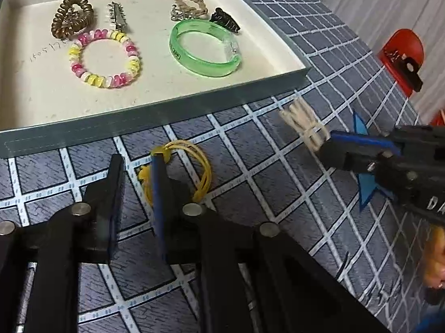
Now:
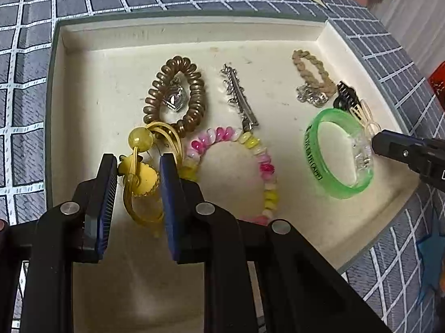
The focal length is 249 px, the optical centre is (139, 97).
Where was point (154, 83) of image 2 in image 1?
[59, 10]
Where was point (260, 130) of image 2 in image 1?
[132, 34]
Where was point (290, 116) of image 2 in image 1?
[161, 28]
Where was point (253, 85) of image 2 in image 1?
[134, 13]
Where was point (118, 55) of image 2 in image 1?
[43, 5]
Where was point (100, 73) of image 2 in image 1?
[30, 14]
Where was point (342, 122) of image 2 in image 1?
[211, 30]
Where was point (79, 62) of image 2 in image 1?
[18, 11]
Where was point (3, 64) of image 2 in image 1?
out of view
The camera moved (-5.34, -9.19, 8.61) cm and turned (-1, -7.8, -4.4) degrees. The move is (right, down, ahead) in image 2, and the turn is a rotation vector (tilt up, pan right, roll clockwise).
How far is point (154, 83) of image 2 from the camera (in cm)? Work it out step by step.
In image 1: (59, 10)
Lens distortion: too large to triangulate
Depth by eye: about 15.9 cm
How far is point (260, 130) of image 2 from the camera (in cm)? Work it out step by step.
In image 1: (132, 34)
Lens distortion: too large to triangulate
Depth by eye: about 16.1 cm
